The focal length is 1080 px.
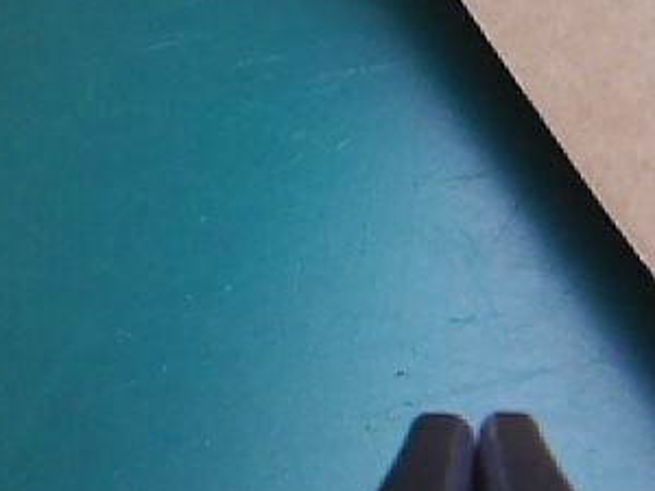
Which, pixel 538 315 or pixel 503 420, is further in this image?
pixel 538 315

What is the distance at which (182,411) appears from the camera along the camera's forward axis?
27.3 cm

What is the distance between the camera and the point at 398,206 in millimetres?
292

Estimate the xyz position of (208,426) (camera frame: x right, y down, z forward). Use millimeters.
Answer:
(-28, 44, 271)

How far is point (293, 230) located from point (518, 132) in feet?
0.224

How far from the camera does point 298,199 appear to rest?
0.974 feet

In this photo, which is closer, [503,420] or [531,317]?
[503,420]

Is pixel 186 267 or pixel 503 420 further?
pixel 186 267

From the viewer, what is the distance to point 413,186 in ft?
0.965

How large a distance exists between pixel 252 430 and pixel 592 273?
3.72 inches

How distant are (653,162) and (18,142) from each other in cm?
18.2

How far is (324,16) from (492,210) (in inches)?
3.33

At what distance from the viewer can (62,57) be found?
1.086 ft

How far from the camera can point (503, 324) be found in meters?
0.272

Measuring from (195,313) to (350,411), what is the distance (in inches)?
1.94

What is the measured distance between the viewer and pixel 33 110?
1.062ft

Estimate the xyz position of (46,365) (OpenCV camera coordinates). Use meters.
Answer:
(-0.070, 0.030, 0.285)

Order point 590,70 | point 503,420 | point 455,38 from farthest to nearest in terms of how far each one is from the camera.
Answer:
point 455,38
point 590,70
point 503,420

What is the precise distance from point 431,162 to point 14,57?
0.130m

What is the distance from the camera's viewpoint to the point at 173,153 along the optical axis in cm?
31.0

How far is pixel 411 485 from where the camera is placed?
100 millimetres

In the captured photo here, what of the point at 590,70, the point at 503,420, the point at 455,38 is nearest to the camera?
the point at 503,420

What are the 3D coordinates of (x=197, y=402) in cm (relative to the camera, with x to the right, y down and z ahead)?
(-3.1, 3.9, 27.4)
